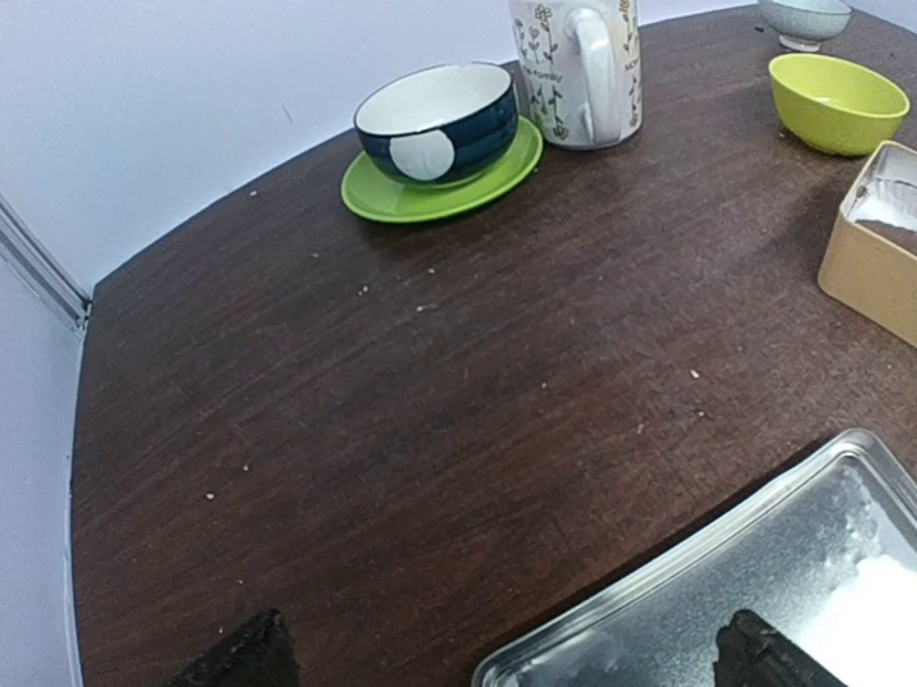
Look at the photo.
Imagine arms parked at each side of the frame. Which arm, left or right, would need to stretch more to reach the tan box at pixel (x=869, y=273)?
left
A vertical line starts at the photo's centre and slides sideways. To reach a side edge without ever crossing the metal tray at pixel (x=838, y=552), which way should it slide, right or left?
left
